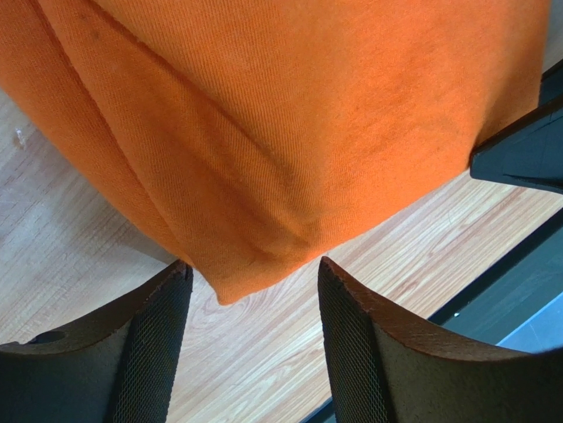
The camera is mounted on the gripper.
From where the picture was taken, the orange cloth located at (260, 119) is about 0.101 metres away.
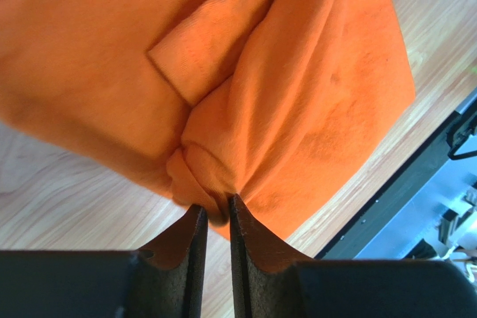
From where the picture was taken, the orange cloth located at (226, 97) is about 0.125 metres away.
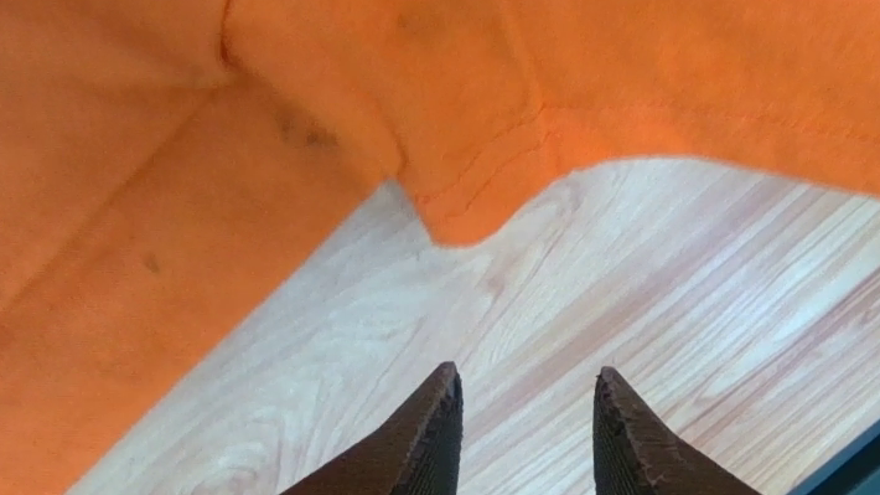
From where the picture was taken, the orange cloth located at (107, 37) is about 0.131 metres away.
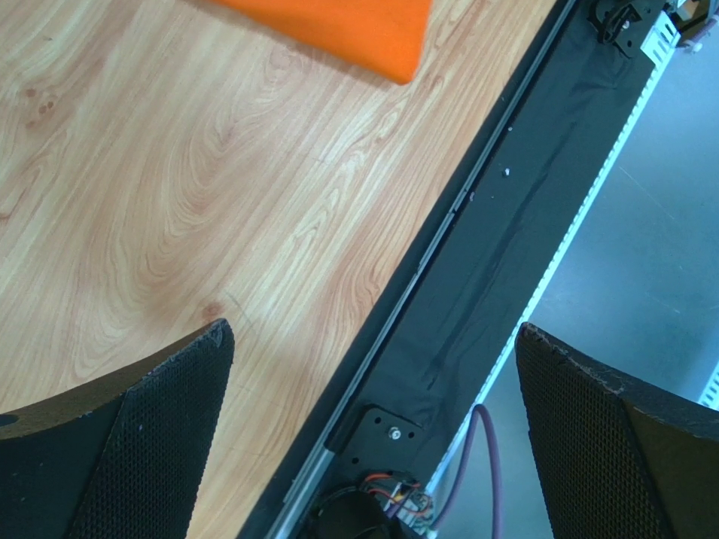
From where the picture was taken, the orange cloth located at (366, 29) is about 0.373 metres away.
